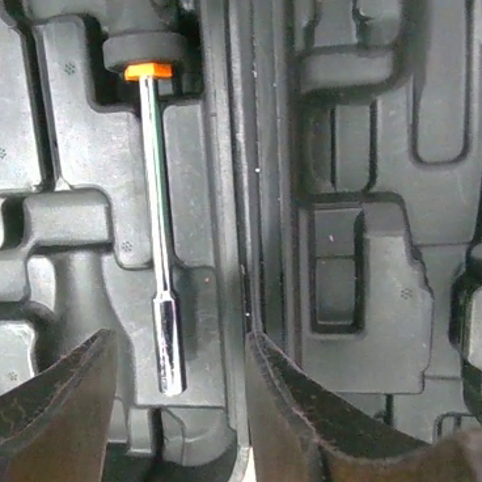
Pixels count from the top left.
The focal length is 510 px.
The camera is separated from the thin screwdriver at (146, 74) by 147 millimeters.
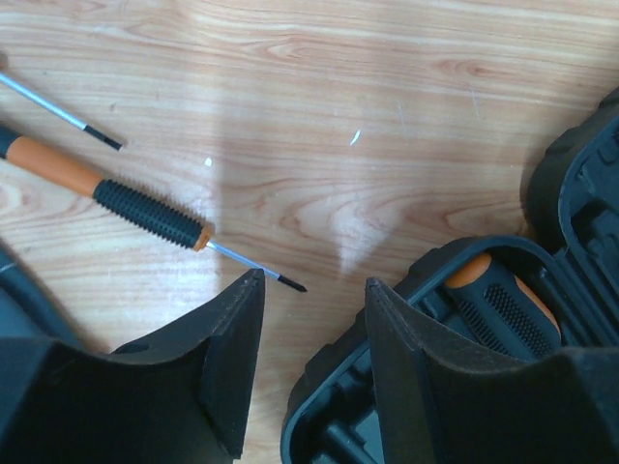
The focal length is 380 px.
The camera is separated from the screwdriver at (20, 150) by 138 millimeters.
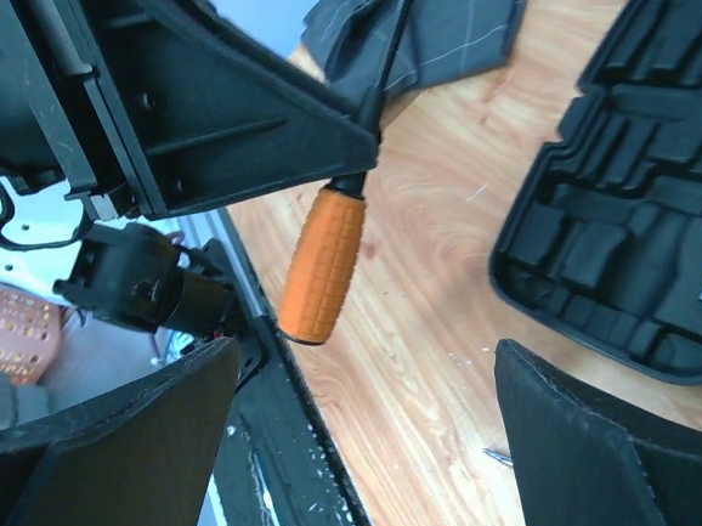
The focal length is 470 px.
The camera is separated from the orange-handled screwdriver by 182 millimeters.
